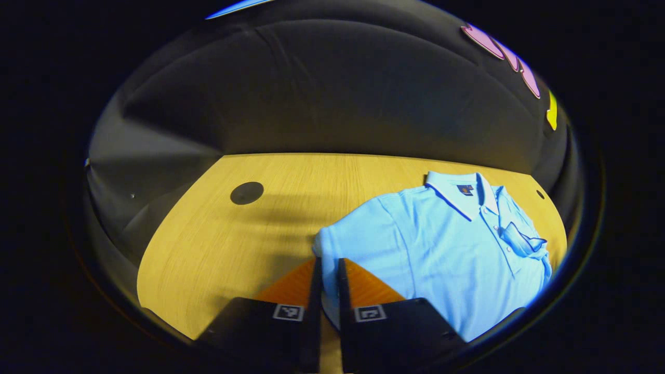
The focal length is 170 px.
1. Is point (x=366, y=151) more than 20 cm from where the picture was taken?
Yes.
